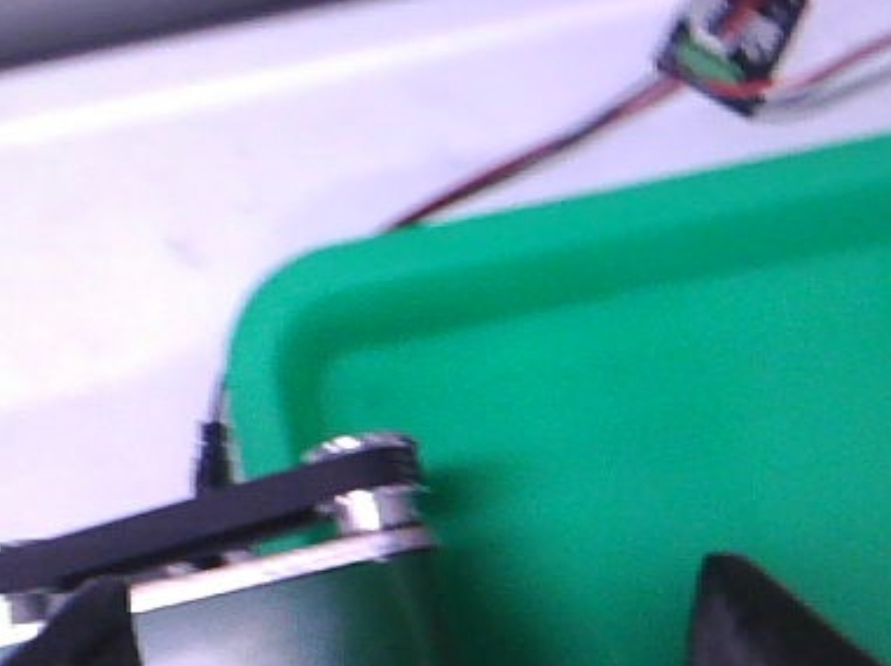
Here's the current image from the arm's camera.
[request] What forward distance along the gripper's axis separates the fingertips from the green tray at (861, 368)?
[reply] 21.4 cm in the pointing direction.
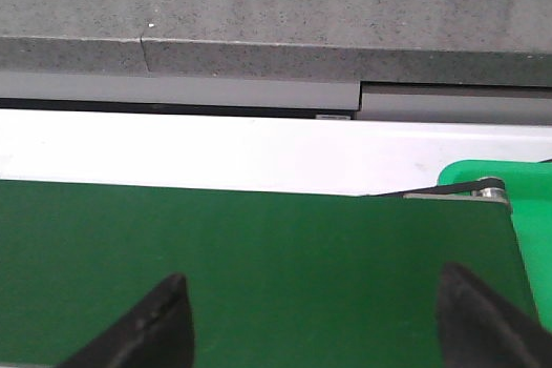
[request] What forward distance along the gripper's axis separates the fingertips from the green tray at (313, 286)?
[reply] 18.9 cm in the pointing direction.
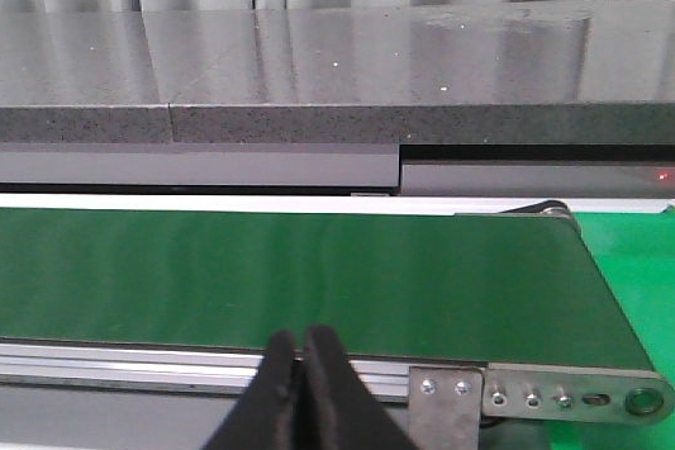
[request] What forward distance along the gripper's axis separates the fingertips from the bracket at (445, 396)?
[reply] 14.6 cm in the pointing direction.
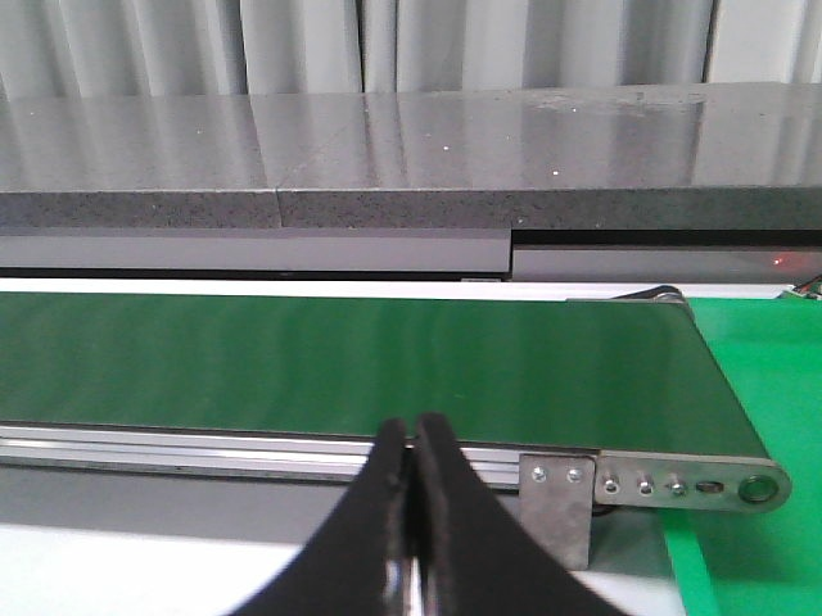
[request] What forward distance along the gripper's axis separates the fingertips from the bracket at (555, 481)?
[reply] 14.6 cm in the pointing direction.
